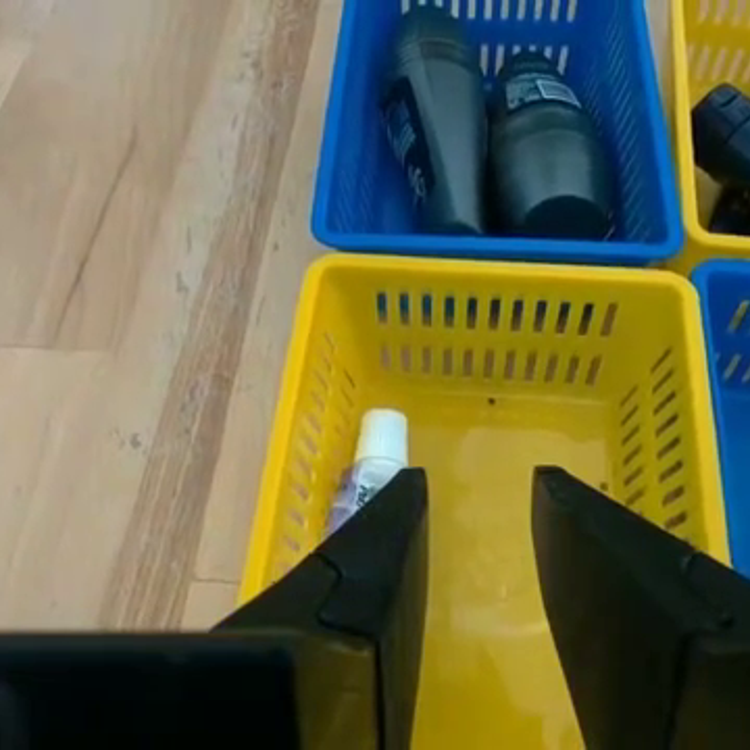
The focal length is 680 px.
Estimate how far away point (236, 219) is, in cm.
28.0
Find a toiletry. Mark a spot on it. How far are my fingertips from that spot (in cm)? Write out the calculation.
Where the fingertips would meet: at (477, 494), depth ≈ 10.9 cm
Toiletry: at (434, 105), depth ≈ 24.9 cm
Forward = object depth - fingertip depth = 24.9 - 10.9 = 14.0 cm
Right of the fingertips ≈ -0.2 cm
Down from the fingertips ≈ -12.0 cm
Distance = √(forward² + right² + down²) = √(14.0² + (-0.2)² + (-12.0)²) = 18.4 cm
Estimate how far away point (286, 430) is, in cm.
17.9
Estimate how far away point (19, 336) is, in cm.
25.5
